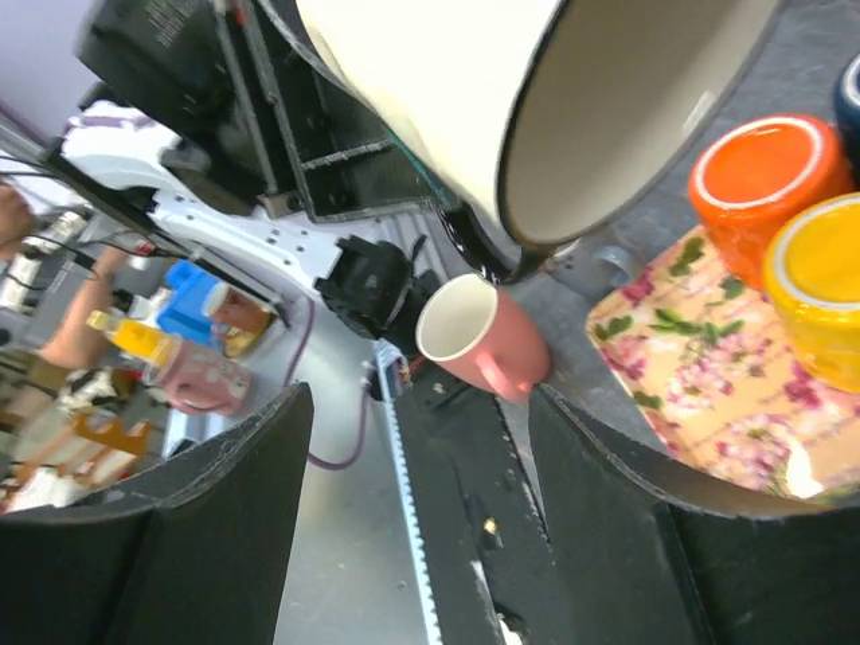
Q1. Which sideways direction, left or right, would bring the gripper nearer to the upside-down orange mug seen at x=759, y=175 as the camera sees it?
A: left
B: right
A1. B

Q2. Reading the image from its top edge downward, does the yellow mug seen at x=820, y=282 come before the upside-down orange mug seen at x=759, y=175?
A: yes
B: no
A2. B

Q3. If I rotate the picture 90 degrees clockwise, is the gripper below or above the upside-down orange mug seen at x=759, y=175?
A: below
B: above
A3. B

